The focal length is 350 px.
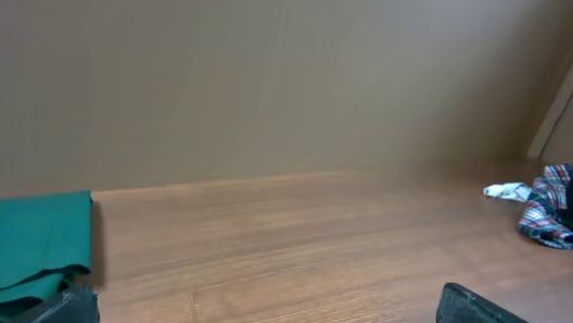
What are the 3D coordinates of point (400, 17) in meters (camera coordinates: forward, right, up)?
(0.665, 0.210, 0.263)

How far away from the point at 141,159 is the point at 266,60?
0.268m

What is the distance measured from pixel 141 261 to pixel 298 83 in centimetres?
39.6

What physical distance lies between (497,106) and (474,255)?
1.638 feet

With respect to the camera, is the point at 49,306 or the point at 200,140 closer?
the point at 49,306

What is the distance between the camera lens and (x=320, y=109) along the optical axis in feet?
2.230

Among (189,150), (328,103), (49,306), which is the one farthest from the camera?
(328,103)

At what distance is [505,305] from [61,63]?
2.158 feet

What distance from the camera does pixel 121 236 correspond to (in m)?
0.467

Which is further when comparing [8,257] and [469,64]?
[469,64]

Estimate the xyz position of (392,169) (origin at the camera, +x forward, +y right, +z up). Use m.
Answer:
(0.793, 0.234, -0.017)

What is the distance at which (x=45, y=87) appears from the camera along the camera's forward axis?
1.603 feet

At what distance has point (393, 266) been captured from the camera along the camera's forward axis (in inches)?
18.37

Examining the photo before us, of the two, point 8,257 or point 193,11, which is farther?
point 193,11

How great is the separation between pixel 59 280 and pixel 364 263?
1.178 feet

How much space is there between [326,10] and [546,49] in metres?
0.589

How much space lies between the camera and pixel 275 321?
1.184ft

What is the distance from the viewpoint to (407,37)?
68.9 centimetres

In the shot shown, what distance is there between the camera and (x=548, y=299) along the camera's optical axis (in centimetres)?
43.6

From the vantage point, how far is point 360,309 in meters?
0.389

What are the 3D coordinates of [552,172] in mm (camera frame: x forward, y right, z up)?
(676, 499, -21)

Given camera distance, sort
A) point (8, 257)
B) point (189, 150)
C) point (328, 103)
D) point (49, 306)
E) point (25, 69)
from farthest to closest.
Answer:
point (328, 103) > point (189, 150) > point (25, 69) > point (8, 257) > point (49, 306)

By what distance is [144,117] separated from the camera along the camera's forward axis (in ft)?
1.839
